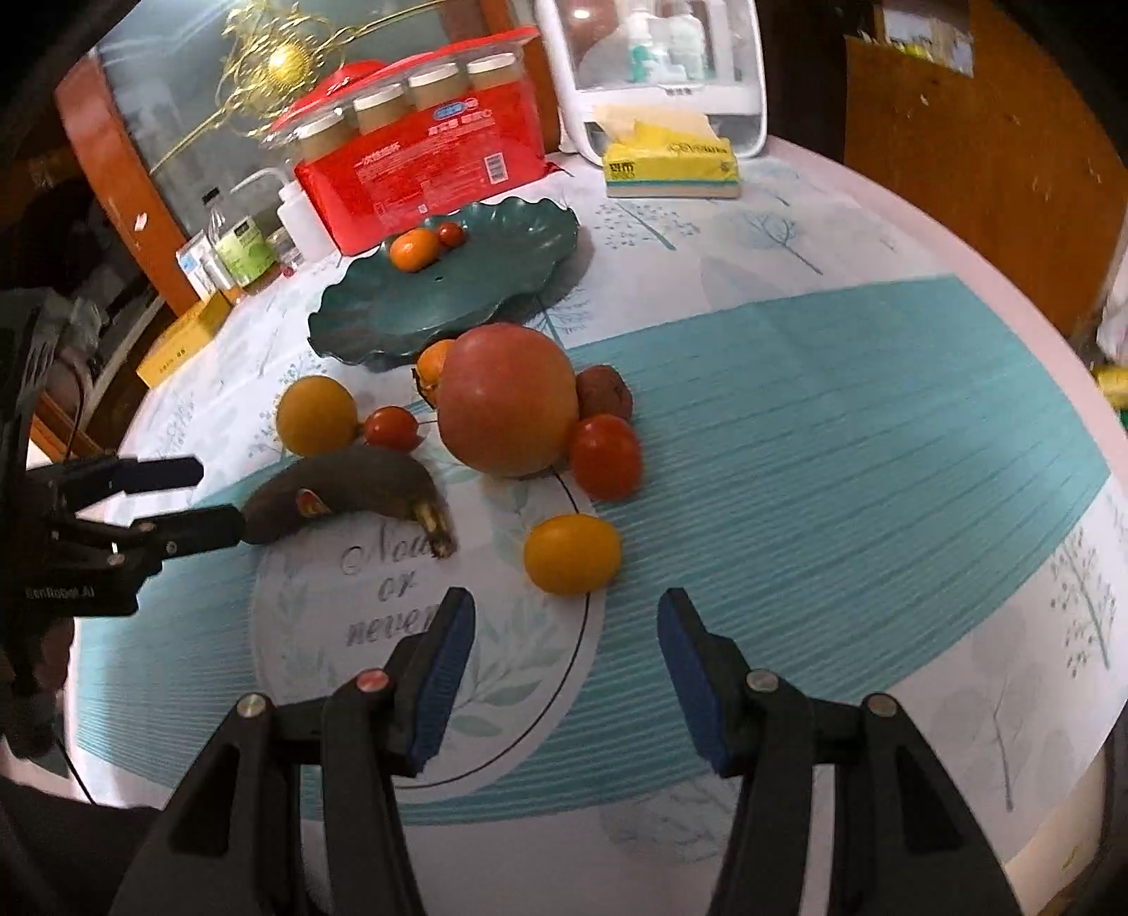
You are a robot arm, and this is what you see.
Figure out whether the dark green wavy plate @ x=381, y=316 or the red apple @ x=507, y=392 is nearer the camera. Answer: The red apple.
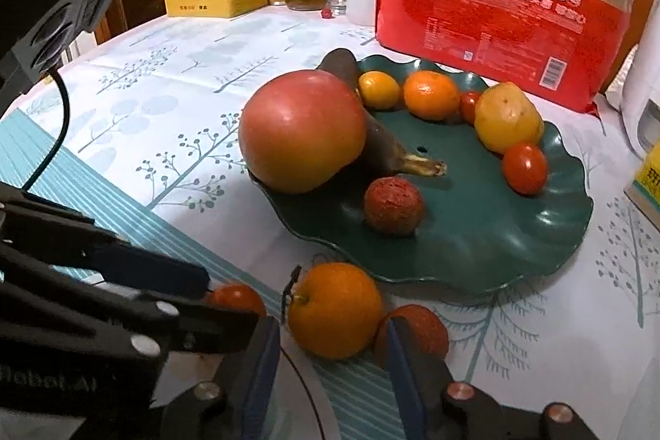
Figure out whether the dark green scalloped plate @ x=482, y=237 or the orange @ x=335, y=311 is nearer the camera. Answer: The orange.
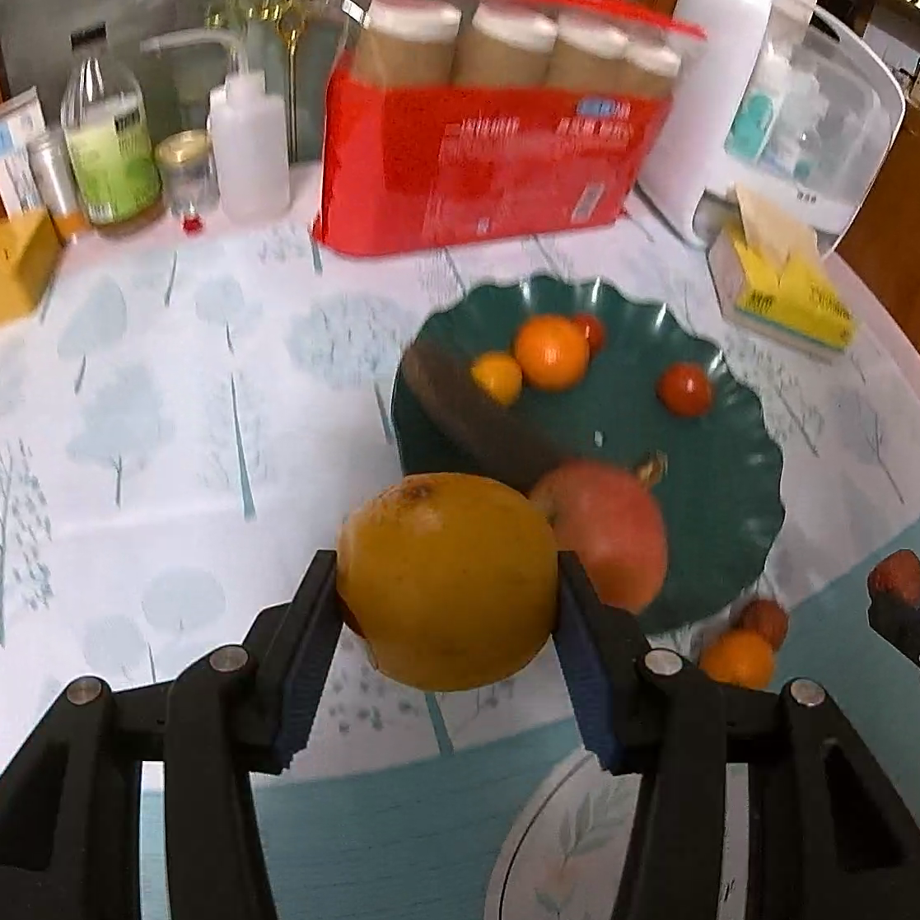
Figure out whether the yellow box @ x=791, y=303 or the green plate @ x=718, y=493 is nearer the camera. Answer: The green plate.
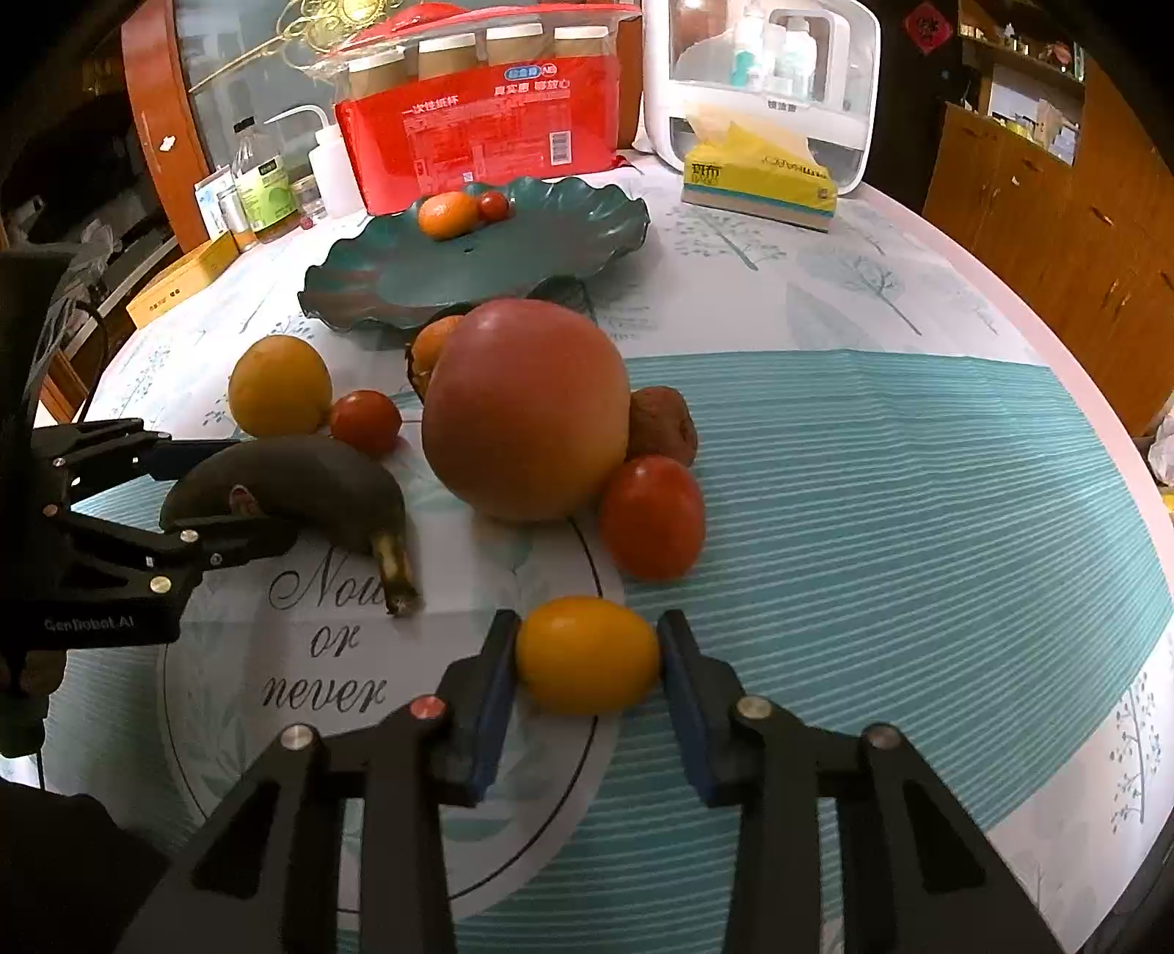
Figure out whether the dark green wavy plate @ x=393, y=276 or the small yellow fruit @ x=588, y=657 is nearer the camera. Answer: The small yellow fruit.
